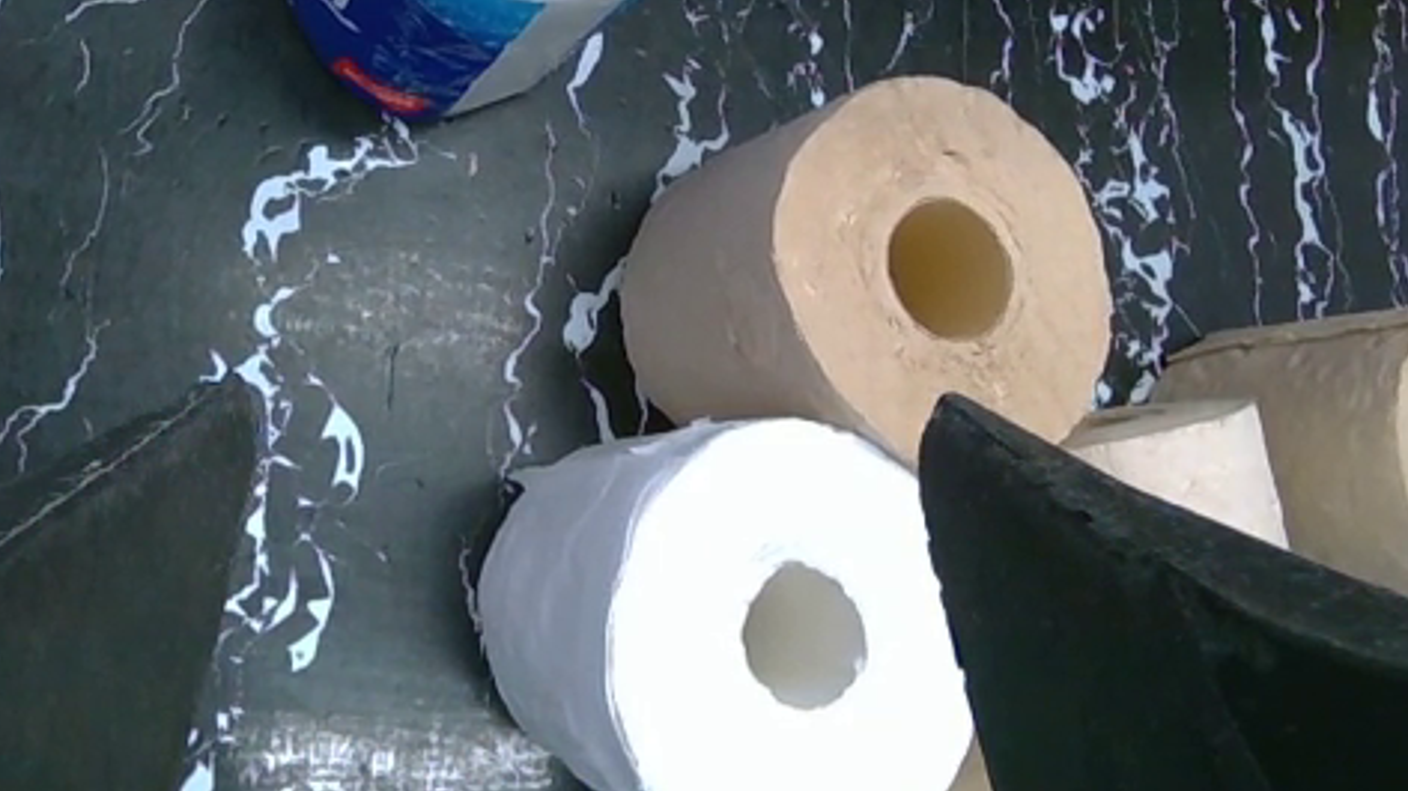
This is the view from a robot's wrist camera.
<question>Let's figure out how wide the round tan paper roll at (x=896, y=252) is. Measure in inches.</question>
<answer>3.7 in</answer>
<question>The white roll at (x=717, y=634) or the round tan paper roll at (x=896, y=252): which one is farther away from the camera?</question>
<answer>The round tan paper roll</answer>
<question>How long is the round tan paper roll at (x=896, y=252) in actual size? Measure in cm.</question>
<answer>14.5 cm</answer>
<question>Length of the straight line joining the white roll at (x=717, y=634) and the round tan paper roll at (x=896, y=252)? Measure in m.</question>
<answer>0.122 m</answer>
